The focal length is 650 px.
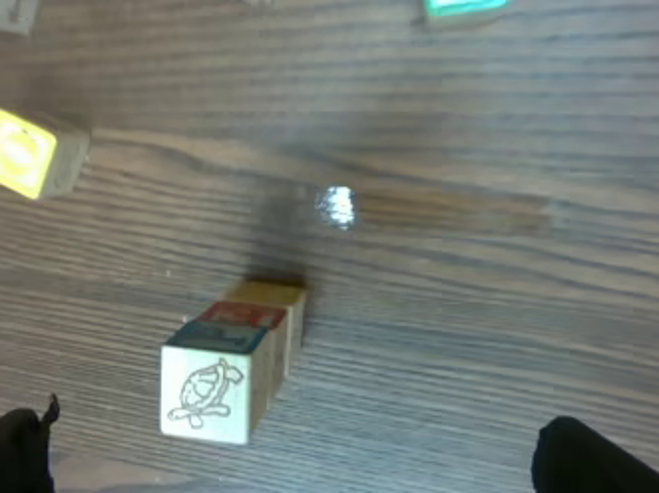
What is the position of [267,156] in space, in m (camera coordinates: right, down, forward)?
(-0.027, -0.040, 0.281)

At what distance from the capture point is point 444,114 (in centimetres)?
26.7

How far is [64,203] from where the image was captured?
30.0 cm

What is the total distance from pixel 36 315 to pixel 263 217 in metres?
0.126

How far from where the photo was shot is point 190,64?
0.279 meters

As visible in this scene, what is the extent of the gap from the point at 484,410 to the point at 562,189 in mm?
101

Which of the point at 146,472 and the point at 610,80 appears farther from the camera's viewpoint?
the point at 146,472

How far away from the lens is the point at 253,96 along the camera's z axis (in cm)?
27.7

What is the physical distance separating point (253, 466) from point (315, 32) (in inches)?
7.93

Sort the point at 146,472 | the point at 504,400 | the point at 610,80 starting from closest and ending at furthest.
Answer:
1. the point at 610,80
2. the point at 504,400
3. the point at 146,472

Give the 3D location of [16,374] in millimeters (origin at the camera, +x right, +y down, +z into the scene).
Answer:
(-157, 64, 321)

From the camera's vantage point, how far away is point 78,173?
295 millimetres

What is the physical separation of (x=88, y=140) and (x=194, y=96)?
5.4 cm

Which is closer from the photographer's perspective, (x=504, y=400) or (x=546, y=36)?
(x=546, y=36)

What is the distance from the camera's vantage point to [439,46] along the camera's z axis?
0.263 metres

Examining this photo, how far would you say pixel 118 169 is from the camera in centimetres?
29.3

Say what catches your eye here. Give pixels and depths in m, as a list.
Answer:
- yellow cube (28, 152): 0.265 m

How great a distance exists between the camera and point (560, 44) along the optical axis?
0.839ft
